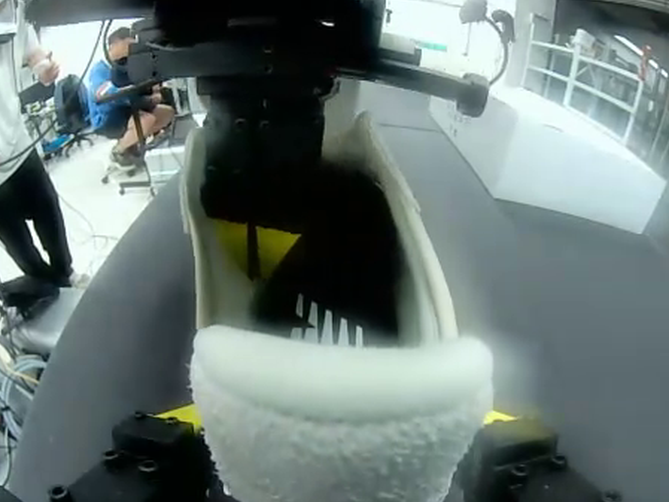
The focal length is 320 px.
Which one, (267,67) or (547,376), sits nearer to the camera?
(267,67)

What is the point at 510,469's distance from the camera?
0.054m

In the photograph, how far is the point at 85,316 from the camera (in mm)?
172

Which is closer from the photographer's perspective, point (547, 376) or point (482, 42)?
point (547, 376)

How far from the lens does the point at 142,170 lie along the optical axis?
2112mm

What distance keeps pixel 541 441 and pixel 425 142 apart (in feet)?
1.459

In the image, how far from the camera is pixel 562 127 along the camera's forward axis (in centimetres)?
25.9

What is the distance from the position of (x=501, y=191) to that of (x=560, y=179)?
0.260ft

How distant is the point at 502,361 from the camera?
15.9cm

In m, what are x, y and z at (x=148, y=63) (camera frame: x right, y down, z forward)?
(-0.069, -0.072, 0.087)

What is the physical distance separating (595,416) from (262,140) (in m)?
0.233

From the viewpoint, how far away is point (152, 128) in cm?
198.4

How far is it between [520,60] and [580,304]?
4.941 meters

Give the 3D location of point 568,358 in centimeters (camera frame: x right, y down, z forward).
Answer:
(15.6, 6.7, 15.7)

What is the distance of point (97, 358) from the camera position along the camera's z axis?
147mm

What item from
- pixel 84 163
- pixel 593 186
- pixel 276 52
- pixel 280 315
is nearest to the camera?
pixel 276 52

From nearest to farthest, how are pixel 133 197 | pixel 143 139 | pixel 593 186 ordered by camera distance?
pixel 593 186
pixel 143 139
pixel 133 197

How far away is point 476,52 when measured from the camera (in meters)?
3.463

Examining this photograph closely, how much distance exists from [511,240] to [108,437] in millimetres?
333

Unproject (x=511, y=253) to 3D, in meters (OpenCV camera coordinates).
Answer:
(0.151, -0.001, 0.239)

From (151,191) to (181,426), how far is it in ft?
7.103

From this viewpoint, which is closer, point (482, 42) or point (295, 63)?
point (295, 63)

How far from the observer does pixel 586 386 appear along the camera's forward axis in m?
0.139
